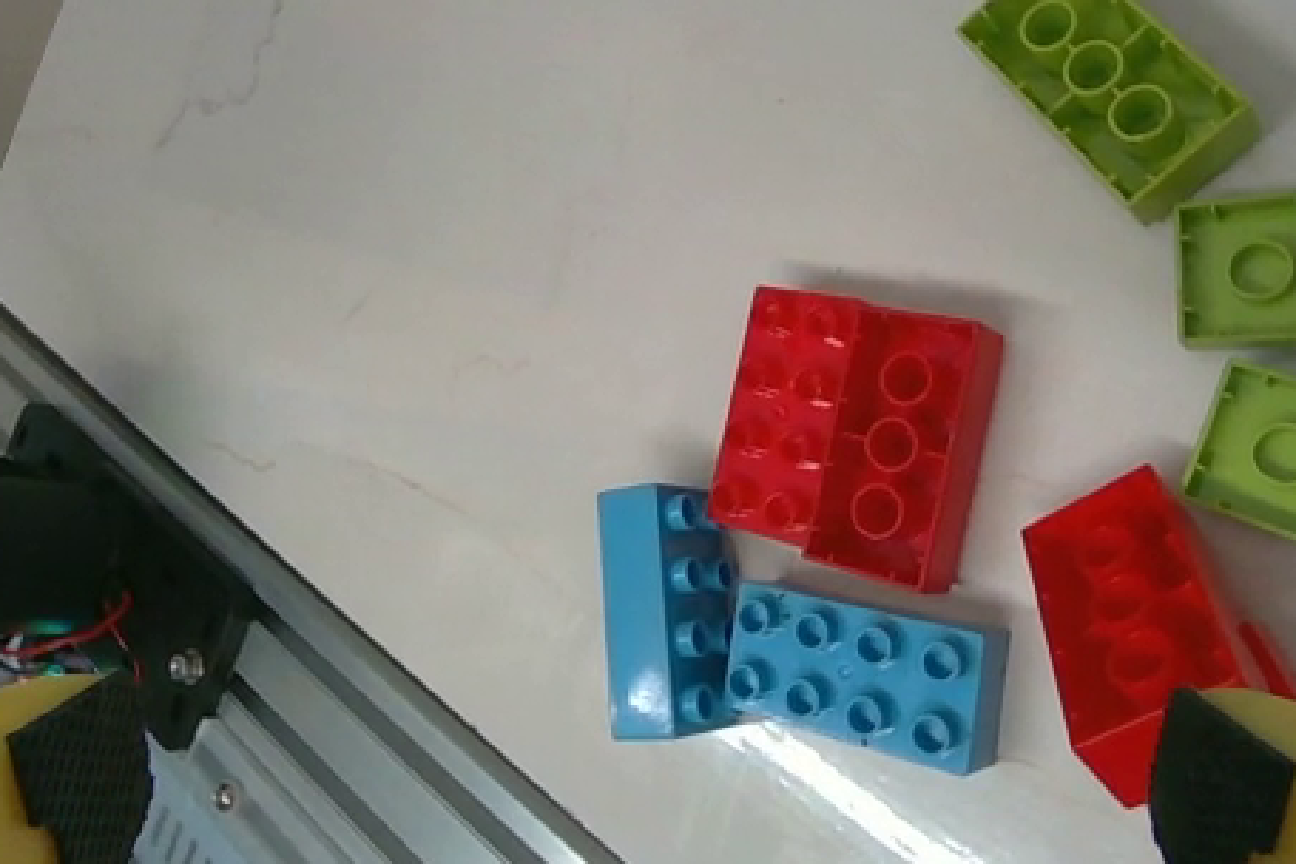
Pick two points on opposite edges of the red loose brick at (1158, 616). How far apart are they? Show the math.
True span ~ 3.7 cm
Endpoints: (1056, 684), (1218, 578)
Span in pixels = sqrt((1218 - 1056)**2 + (684 - 578)**2) = 194 px
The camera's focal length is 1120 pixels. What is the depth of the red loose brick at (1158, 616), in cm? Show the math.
Depth = focal length * true span / span in pixels = 1120 * 3.7 / 194 = 21.4 cm
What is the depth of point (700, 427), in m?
0.32
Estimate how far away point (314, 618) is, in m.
0.41
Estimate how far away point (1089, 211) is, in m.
0.27
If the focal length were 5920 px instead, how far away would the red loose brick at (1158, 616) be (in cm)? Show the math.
Depth = focal length * true span / span in pixels = 5920 * 3.7 / 194 = 112.9 cm
